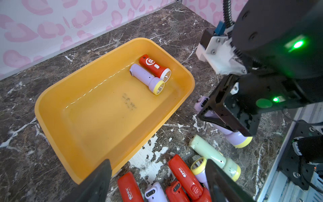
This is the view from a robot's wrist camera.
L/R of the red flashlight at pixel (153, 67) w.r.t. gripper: Left.
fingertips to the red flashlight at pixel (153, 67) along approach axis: 31.0 centimetres.
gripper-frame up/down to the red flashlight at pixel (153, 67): Up by 1.0 centimetres.
